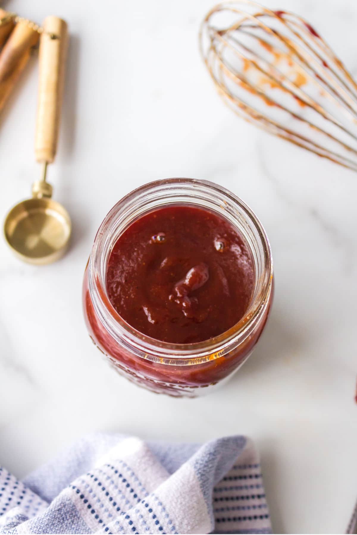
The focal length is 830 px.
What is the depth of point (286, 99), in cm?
47.8
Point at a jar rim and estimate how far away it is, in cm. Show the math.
Position in the image: (159, 345)
Edges: (111, 210), (228, 347)
Span in pixels = √((228 − 111)² + (347 − 210)²) = 180 px
Actual span ≈ 7.6 cm
Depth = focal length × actual span / span in pixels = 830 × 7.6 / 180 = 35.0 cm
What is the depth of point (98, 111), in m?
0.47
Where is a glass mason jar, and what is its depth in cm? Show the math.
Position in the image: (155, 353)
Edges: (166, 393), (187, 178)
Span in pixels = √((187 − 166)² + (393 − 178)²) = 216 px
Actual span ≈ 9.5 cm
Depth = focal length × actual span / span in pixels = 830 × 9.5 / 216 = 36.5 cm
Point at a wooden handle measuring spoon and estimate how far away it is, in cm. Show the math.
Position in the image: (40, 211)
Edges: (36, 262), (55, 16)
Span in pixels = √((55 − 36)² + (262 − 16)²) = 247 px
Actual span ≈ 13.5 cm
Depth = focal length × actual span / span in pixels = 830 × 13.5 / 247 = 45.4 cm
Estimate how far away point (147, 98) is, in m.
0.47
